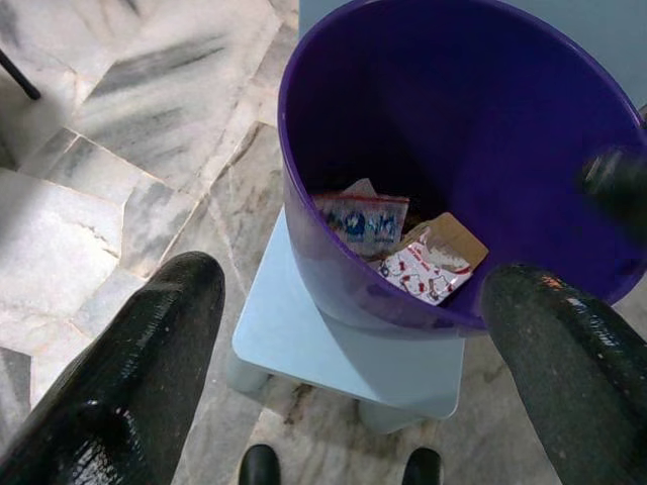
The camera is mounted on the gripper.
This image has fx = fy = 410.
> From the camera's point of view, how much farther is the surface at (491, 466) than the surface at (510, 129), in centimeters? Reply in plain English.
The surface at (491, 466) sits 34 centimeters further back.
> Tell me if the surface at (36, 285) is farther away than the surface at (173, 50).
No.
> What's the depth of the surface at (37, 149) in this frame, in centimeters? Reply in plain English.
It's about 86 centimeters away.
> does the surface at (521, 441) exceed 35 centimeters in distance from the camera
Yes.
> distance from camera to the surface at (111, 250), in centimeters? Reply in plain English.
Close to 79 centimeters.
